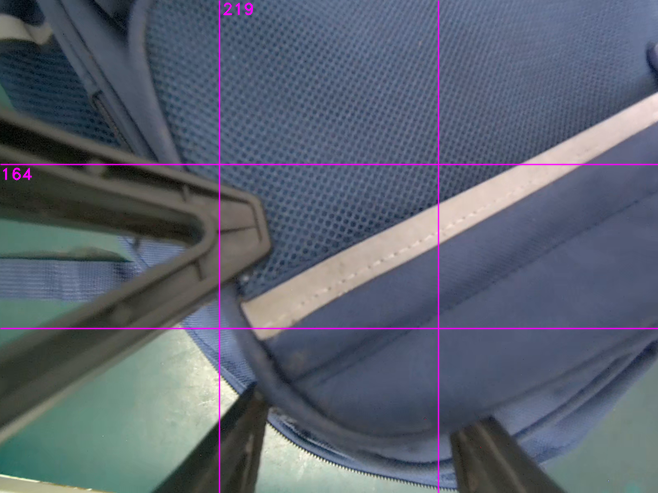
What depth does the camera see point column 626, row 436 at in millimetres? 223
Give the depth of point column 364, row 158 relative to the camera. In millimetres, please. 80
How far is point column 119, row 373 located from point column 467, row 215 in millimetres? 252
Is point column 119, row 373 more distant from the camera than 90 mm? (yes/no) Yes
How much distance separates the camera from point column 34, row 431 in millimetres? 216
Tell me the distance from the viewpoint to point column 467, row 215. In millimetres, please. 77
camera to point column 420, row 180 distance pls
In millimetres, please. 80
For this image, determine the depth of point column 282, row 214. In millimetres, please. 76
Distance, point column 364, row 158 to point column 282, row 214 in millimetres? 28
